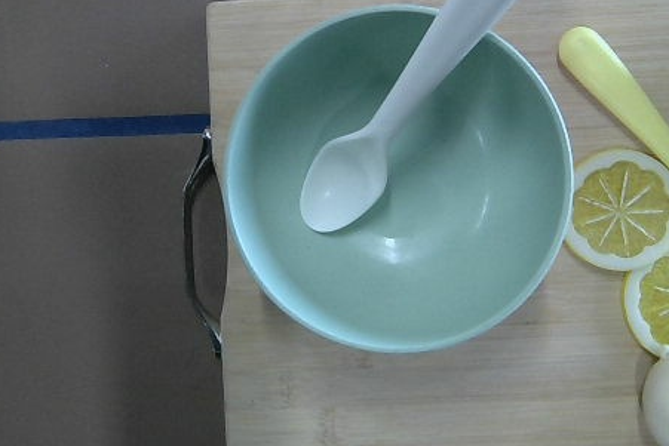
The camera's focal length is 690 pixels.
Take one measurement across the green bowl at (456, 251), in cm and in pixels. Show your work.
True span ≈ 13.4 cm
Edge pixels: (398, 6), (398, 351)
Span in the image = 351 - 6 = 345 px
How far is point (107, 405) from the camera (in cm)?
36.2
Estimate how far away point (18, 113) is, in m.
0.365
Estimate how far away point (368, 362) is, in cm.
33.9
